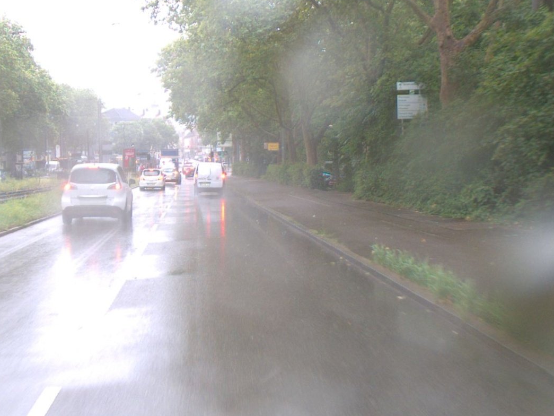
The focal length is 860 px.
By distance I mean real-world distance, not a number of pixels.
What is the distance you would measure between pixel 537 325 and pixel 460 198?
15.9 m

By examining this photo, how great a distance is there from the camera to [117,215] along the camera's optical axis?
2326cm

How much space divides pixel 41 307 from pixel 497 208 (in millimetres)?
14170

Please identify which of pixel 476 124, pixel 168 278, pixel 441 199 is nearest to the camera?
pixel 168 278

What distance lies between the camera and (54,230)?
2125 centimetres

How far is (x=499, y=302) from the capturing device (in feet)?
26.5

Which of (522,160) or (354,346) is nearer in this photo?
(354,346)

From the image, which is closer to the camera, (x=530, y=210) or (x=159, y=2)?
(x=530, y=210)

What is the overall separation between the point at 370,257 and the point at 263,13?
1422 inches

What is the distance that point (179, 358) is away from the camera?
6.83m

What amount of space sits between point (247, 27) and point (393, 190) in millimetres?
18915

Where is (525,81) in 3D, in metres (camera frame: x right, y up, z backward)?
(4.91, 2.39, -17.13)

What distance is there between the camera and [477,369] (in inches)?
335

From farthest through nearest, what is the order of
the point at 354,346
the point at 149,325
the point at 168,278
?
the point at 168,278 → the point at 149,325 → the point at 354,346

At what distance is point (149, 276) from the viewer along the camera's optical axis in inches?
469

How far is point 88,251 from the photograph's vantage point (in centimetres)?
2298

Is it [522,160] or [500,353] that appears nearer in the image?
[500,353]

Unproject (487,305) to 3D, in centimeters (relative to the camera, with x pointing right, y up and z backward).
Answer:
(202, -89, -841)

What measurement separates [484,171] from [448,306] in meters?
12.9

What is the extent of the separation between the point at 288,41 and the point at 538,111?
3093cm

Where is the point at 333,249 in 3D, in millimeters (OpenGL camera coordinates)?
(1065, -740, -16295)

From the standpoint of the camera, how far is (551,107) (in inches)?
625

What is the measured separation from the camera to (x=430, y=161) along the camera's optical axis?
27541mm
